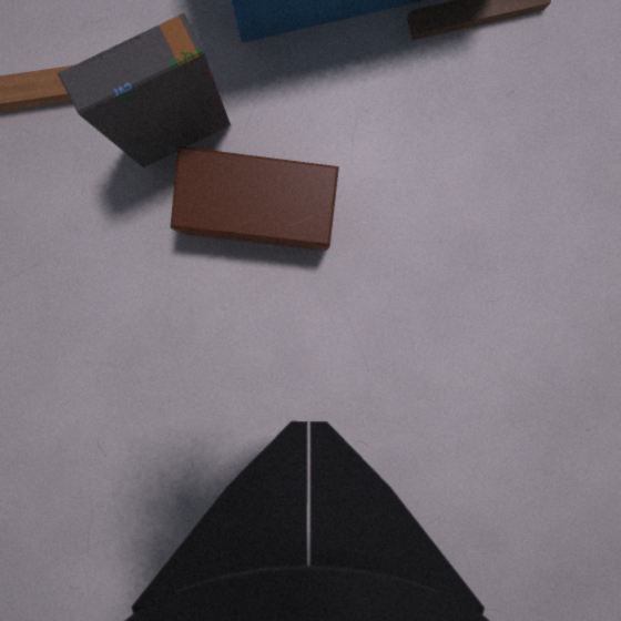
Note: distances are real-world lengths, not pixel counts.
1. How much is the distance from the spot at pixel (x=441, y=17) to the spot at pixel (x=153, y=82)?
15 cm.
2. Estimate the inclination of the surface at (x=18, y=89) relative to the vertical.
90 degrees.
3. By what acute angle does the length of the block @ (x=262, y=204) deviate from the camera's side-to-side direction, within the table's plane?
6 degrees.
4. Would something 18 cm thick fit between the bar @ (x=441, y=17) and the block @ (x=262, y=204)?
No.
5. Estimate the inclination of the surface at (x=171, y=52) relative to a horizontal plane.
0 degrees.
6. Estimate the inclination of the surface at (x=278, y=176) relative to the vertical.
90 degrees.
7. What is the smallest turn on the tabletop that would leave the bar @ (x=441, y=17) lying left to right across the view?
14 degrees.
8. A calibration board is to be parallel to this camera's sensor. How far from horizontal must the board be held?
4 degrees.
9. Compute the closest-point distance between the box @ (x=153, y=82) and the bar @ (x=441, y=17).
10 cm.
